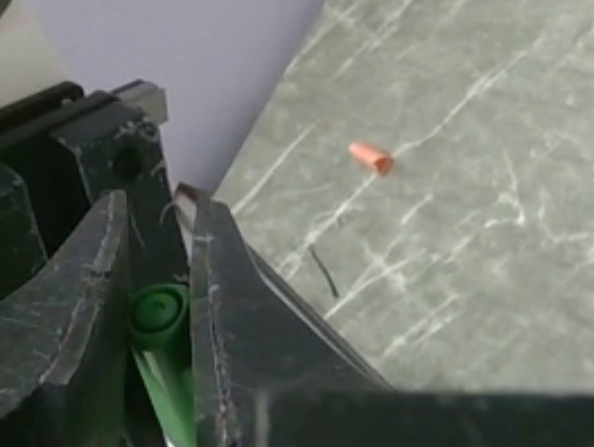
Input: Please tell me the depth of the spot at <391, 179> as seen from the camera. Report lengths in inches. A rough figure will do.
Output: 22 inches
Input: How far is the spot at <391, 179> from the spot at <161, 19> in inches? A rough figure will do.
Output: 9 inches
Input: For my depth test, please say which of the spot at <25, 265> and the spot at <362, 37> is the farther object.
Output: the spot at <362, 37>
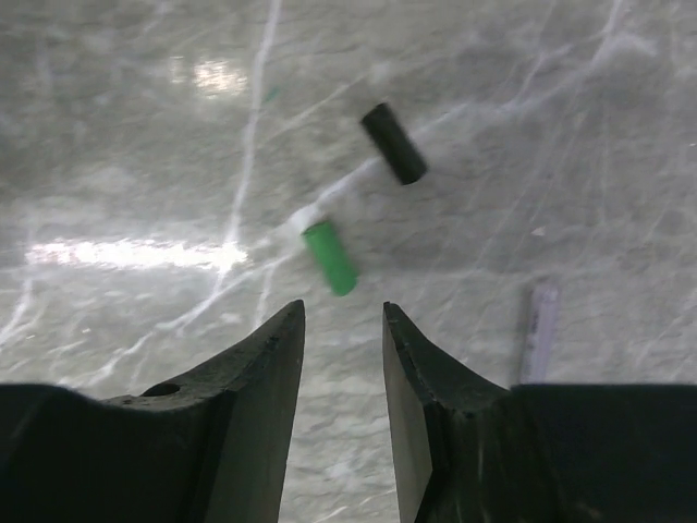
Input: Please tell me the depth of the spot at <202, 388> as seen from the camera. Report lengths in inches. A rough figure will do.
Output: 3 inches
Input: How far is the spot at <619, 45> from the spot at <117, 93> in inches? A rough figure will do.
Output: 7 inches
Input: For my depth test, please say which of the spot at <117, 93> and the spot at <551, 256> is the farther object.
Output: the spot at <551, 256>
